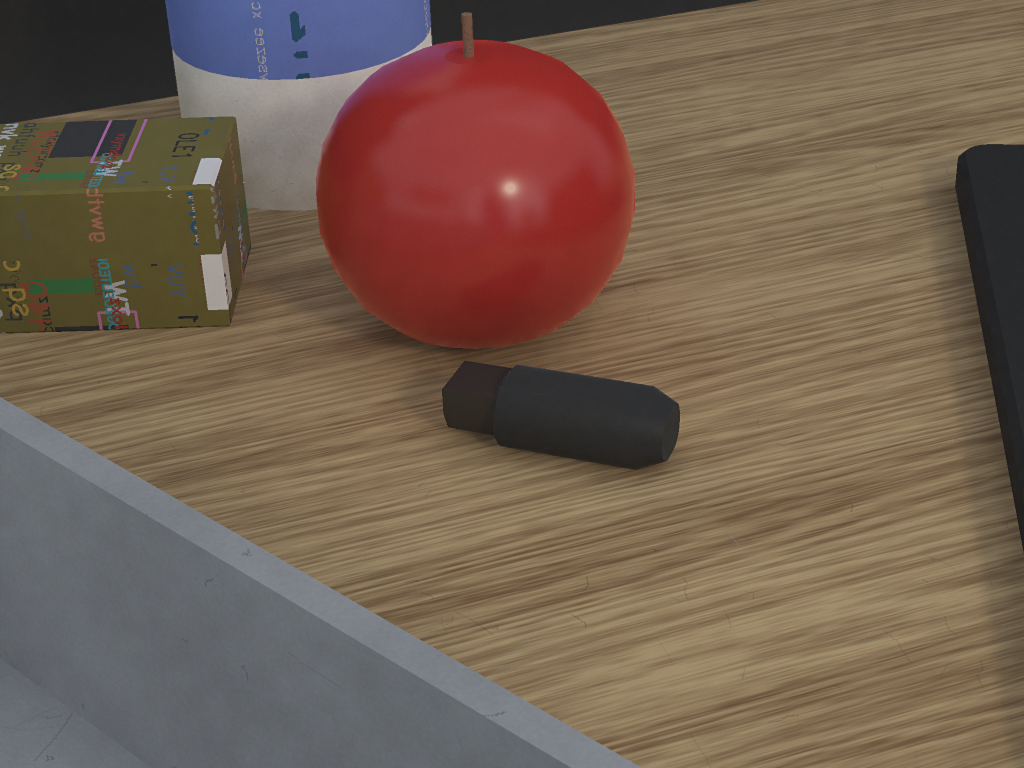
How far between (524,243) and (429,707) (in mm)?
182

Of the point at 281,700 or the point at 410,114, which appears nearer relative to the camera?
the point at 281,700

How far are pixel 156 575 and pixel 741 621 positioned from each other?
12.4 centimetres

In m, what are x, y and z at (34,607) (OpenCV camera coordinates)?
(-0.087, 0.041, 0.345)

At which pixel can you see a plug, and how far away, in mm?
(564, 414), 416 mm

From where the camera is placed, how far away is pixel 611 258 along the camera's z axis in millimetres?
450

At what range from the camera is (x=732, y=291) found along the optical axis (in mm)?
492

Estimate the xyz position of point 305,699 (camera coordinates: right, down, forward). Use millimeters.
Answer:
(-32, 48, 289)

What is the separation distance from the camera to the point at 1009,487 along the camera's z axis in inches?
16.14

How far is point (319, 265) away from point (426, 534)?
0.435ft

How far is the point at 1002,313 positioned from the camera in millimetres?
452

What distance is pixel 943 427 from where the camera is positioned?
432mm

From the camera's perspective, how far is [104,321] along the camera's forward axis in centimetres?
48.4

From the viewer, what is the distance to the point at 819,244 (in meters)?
0.51

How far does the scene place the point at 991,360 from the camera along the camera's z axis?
44.6 cm

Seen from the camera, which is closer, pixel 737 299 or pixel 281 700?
pixel 281 700

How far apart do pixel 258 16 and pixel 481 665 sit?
8.84 inches

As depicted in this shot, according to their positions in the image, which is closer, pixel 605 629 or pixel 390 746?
pixel 390 746
